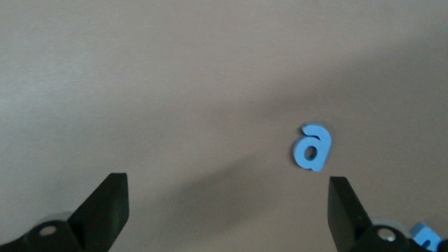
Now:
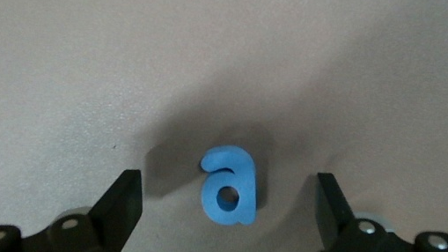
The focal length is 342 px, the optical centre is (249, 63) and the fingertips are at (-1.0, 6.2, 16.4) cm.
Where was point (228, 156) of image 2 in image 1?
[318, 129]
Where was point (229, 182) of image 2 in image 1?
[314, 144]
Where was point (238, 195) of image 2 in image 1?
[317, 153]
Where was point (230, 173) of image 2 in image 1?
[317, 139]
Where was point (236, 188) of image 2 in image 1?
[317, 149]
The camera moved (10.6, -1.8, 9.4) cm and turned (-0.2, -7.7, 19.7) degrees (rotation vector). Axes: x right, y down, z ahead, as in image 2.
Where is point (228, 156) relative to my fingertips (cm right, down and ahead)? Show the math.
Match in image 1: (318, 129)
Lens distortion: small
Without the rotation = (318, 129) rotated by (0.2, 7.7, -19.7) degrees = (386, 94)
Shift in x = 386 - 228 = 158 px
Pixels from centre = 386 - 249 = 137 px
Depth = (focal length * move right - pixels from centre * move ahead) / shift = (342 * 10.6 - 137 * 9.4) / 158 = (3625.2 - 1287.8) / 158 = 2337.4 / 158 = 14.8 cm
Right of the camera = (x - centre x) * depth / focal length = (228 - 249) * 14.8 / 342 = -0.9 cm
Down from the camera = (y - centre y) * depth / focal length = (156 - 63) * 14.8 / 342 = 4.0 cm
Offset = (right, down, depth) - fingertips = (-0.9, 4.0, 14.8) - (-1.0, 6.2, 16.4) = (0.1, -2.2, -1.6) cm
Between the fingers? no
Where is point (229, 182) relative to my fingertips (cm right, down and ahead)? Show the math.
Match in image 1: (314, 144)
Lens distortion: small
Without the rotation = (314, 144) rotated by (0.2, 7.7, -19.7) degrees = (387, 110)
Shift in x = 387 - 229 = 158 px
Pixels from centre = 387 - 249 = 138 px
Depth = (focal length * move right - pixels from centre * move ahead) / shift = (342 * 10.6 - 138 * 9.4) / 158 = (3625.2 - 1297.2) / 158 = 2328 / 158 = 14.7 cm
Right of the camera = (x - centre x) * depth / focal length = (229 - 249) * 14.7 / 342 = -0.9 cm
Down from the camera = (y - centre y) * depth / focal length = (182 - 63) * 14.7 / 342 = 5.1 cm
Offset = (right, down, depth) - fingertips = (-0.9, 5.1, 14.7) - (-1.0, 6.2, 16.4) = (0.1, -1.1, -1.7) cm
Between the fingers? maybe
